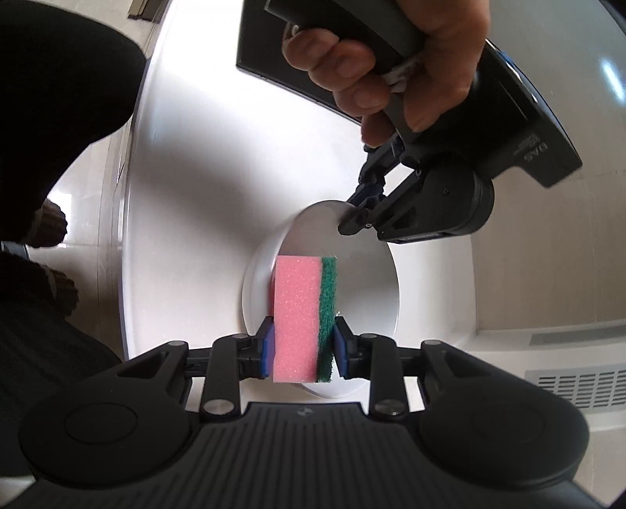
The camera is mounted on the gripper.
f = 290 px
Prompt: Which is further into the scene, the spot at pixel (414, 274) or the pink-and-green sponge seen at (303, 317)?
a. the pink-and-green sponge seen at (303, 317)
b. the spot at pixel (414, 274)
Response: b

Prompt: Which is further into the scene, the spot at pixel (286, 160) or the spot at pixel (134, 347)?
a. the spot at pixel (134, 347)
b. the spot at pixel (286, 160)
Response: b

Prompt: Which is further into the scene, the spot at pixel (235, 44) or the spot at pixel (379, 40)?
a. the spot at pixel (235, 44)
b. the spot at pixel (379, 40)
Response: a

